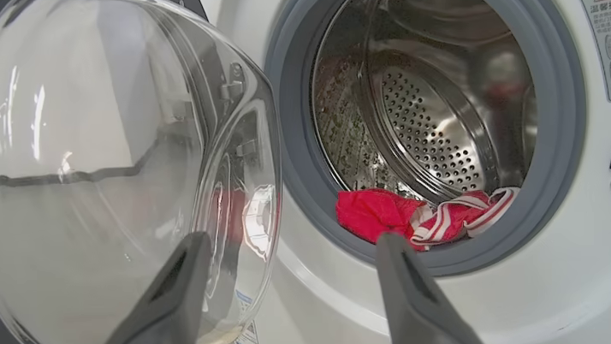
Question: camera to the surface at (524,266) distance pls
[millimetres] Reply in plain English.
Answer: The surface at (524,266) sits 388 mm from the camera.

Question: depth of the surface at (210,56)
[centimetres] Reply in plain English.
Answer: Seen from the camera, the surface at (210,56) lies at a depth of 33.2 cm.

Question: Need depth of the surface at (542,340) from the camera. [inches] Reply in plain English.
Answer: The depth of the surface at (542,340) is 14.8 in.

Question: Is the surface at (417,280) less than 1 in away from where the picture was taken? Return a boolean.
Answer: False

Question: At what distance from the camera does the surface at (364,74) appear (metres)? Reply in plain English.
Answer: The camera sees the surface at (364,74) at a depth of 0.863 m.

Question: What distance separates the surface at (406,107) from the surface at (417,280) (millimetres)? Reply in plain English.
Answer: The vector from the surface at (406,107) to the surface at (417,280) has a length of 785 mm.

